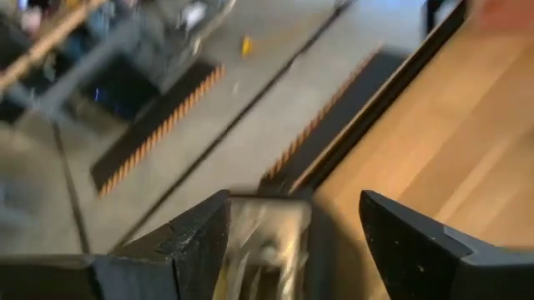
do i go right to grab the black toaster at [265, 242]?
nope
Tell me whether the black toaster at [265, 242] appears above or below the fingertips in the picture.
below
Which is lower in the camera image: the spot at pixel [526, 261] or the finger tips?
the spot at pixel [526, 261]
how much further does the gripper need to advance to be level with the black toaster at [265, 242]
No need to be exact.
3 in
